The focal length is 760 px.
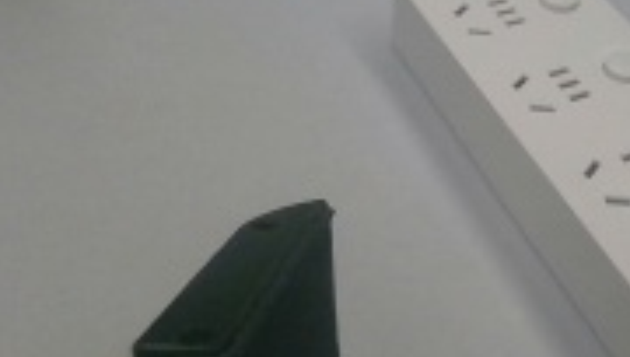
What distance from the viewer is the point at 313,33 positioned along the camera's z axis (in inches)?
12.28

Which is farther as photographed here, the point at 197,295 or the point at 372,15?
the point at 372,15

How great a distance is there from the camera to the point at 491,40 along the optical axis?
0.829 ft

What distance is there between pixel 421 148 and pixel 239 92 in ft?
0.232

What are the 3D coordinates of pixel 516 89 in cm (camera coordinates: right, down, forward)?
(6.4, -2.9, 23.6)

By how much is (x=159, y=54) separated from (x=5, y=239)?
9.3cm

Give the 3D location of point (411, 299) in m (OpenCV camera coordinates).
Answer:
(0.029, 0.035, 0.223)

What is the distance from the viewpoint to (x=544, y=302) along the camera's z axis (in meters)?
0.218

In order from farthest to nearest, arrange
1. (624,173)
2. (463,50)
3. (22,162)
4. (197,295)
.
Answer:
1. (22,162)
2. (463,50)
3. (624,173)
4. (197,295)

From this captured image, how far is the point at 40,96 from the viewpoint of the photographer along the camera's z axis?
293mm

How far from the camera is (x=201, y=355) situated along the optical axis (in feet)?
0.226

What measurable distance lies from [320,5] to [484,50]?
0.319ft

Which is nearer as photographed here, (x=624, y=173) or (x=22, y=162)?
(x=624, y=173)

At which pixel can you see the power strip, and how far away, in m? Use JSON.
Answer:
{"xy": [617, 166], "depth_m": 0.210}

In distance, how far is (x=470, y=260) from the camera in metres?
0.231

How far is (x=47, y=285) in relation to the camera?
23.6 cm

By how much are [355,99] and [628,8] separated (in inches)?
5.24

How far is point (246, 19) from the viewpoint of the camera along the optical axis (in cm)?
31.9
